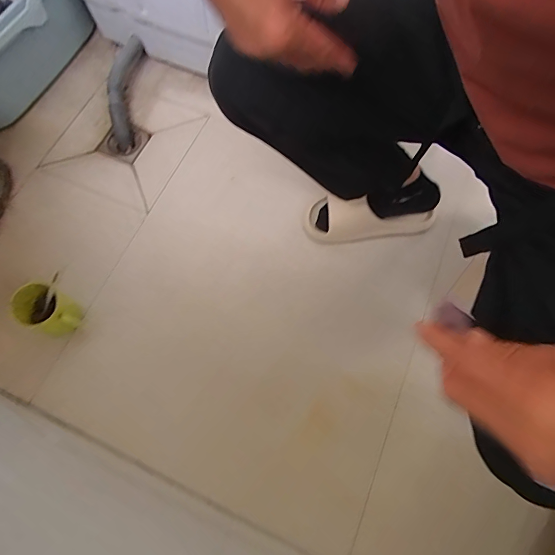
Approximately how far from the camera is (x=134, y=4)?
2.725 feet

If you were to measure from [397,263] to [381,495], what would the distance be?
1.479 ft

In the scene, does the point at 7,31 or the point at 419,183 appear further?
the point at 7,31

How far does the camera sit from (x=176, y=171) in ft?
2.87

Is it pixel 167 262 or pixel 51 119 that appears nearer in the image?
pixel 167 262

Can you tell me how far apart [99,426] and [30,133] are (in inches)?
27.50

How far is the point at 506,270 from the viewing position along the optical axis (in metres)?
0.44

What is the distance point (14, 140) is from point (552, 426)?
1100mm

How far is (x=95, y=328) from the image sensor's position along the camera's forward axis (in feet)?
2.46

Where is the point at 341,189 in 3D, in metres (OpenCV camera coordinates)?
(0.110, -0.149, 0.641)

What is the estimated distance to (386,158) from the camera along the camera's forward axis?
61.5cm

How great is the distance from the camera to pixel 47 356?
2.363 feet

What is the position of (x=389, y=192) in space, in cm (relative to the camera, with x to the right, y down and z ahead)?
(19.7, -14.9, 66.2)

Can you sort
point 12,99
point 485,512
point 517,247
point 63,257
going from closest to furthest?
point 517,247 → point 485,512 → point 63,257 → point 12,99

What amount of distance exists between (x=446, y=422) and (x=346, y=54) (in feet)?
2.14

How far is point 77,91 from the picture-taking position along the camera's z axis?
3.132 feet

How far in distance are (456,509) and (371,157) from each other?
626 millimetres

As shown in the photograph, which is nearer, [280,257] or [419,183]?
[419,183]

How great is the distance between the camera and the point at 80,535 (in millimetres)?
681

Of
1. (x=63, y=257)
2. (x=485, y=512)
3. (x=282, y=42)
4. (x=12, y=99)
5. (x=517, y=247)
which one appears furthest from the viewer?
(x=12, y=99)

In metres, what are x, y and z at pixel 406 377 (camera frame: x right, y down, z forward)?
(0.248, 0.193, 0.722)

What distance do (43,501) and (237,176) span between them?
0.74 m

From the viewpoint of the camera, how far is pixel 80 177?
86.9 centimetres
